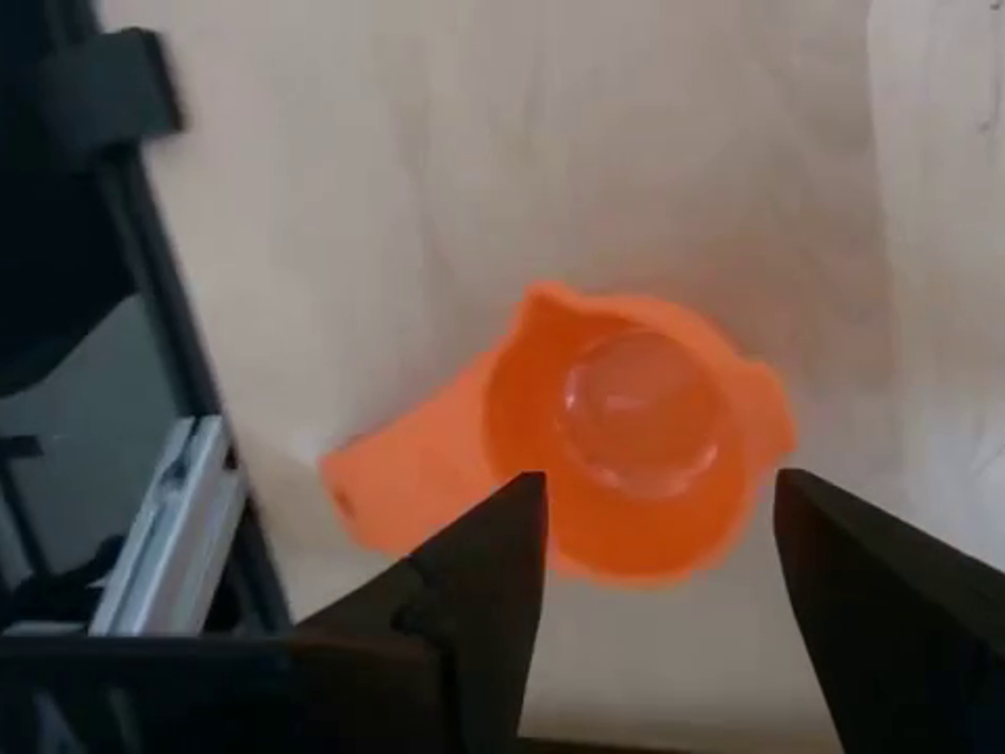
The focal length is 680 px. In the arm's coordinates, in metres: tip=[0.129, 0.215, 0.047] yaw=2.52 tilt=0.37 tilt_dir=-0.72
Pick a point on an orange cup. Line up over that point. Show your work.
Orange cup: at (616, 401)
Where the gripper would land: (712, 411)
Error right in the picture ≈ -0.022 m
Error up in the picture ≈ -0.001 m
Picture right, in the arm's axes = (cos(yaw), sin(yaw)) = (cos(2.52), sin(2.52)) = (-0.813, 0.582)
Picture up, in the arm's axes = (-sin(yaw), cos(yaw)) = (-0.582, -0.813)
Move = error right * picture right + error up * picture up = -0.022 * (-0.813, 0.582) + (-0.001) * (-0.582, -0.813) = (0.018, -0.012) m
New position = tip + move = (0.129, 0.215) + (0.018, -0.012) = (0.147, 0.203) m
Distance to move = sqrt(0.018^2 + (-0.012)^2) = 0.022 m
Lined up before moving (within 0.02 m)? 0.022 >= 0.02, so no
